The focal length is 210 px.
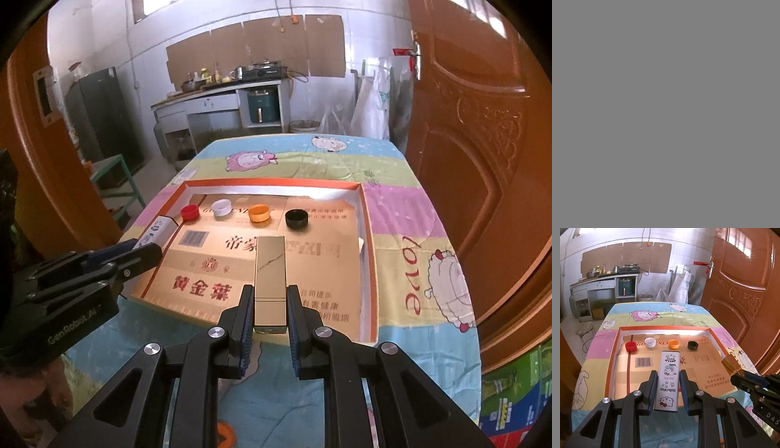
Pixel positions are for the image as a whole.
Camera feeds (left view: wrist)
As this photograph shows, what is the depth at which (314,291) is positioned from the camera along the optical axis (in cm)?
21.0

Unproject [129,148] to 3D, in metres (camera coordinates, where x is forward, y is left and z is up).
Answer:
(2.114, 1.828, 1.120)

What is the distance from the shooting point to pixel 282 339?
0.173 m

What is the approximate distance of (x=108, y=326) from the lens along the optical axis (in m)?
0.197

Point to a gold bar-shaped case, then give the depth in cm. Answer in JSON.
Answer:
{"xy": [270, 276], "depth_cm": 11.9}

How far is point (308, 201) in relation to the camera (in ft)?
1.045

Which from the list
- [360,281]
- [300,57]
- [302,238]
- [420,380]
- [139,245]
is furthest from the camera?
[300,57]

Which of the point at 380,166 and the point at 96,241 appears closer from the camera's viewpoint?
the point at 96,241

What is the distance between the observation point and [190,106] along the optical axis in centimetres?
144.4

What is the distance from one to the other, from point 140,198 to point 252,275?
5.506 ft

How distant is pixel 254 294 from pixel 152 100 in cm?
281.4

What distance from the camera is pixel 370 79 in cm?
101.7

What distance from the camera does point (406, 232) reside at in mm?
257

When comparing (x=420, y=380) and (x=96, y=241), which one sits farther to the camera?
(x=96, y=241)

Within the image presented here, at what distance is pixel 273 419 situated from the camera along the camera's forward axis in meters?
0.129

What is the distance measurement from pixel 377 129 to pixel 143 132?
269.8 cm

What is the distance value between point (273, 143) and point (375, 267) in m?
0.441

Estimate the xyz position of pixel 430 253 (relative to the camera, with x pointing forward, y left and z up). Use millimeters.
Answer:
(225, -209, -23)
